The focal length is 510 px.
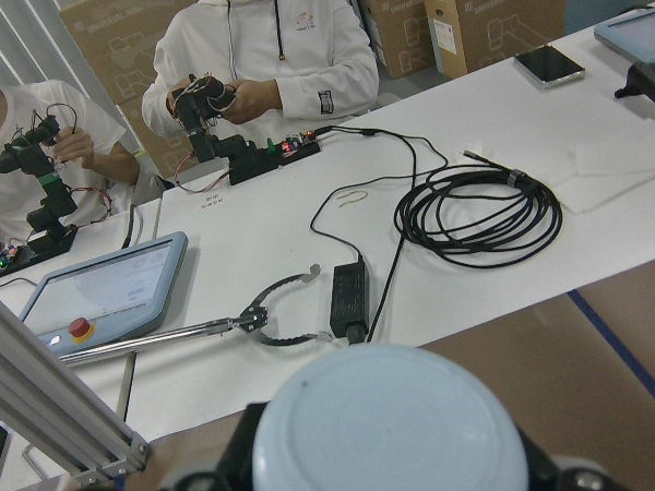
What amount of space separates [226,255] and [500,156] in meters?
0.482

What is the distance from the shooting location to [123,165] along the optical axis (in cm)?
140.0

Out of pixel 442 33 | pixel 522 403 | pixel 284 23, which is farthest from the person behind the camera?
pixel 442 33

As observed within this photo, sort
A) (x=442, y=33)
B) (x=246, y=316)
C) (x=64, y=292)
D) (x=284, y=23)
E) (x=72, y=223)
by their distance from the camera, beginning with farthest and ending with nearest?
1. (x=442, y=33)
2. (x=284, y=23)
3. (x=72, y=223)
4. (x=64, y=292)
5. (x=246, y=316)

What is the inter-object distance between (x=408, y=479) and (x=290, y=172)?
91.8cm

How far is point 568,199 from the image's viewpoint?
0.699m

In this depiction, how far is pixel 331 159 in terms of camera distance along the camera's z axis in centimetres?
98.8

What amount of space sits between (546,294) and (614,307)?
129 millimetres

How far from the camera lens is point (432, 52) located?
2.870 metres

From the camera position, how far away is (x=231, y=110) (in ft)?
3.644

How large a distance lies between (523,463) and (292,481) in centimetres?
5.2

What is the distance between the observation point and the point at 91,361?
2.354 ft

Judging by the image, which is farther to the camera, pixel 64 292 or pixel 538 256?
pixel 64 292

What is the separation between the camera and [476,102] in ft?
3.201

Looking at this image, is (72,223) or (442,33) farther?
(442,33)

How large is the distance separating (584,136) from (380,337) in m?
0.471

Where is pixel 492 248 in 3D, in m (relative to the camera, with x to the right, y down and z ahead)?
(0.220, 0.004, 0.672)

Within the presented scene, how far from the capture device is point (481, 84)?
1.019 meters

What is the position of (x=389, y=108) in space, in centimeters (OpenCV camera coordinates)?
(13.0, -29.0, 107.0)

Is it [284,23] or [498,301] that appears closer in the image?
[498,301]

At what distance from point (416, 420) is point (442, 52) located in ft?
9.263

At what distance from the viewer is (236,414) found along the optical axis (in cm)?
51.0

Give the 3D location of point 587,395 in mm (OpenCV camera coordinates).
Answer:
(216, 125, 418)
